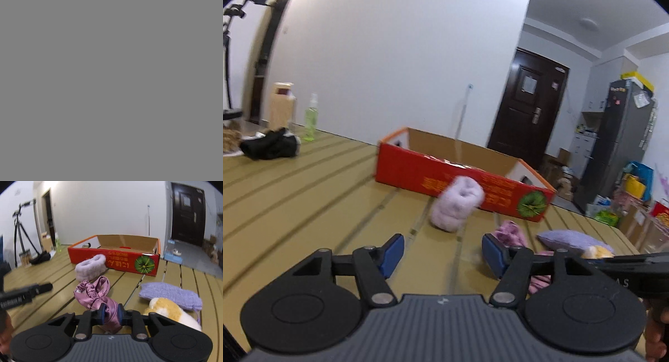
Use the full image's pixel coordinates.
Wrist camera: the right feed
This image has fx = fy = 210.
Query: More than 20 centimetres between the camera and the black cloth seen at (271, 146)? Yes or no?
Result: Yes.
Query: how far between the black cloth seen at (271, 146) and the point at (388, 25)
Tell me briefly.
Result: Best guess: 165.4 centimetres.
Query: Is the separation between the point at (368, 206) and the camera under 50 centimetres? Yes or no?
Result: Yes.
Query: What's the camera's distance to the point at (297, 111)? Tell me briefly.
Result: Roughly 177.2 centimetres from the viewpoint.
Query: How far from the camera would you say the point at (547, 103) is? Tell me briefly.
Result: Maybe 324.2 centimetres.
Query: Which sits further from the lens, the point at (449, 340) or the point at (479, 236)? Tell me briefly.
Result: The point at (479, 236), by depth.
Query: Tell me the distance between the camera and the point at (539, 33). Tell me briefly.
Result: That's 271.4 centimetres.
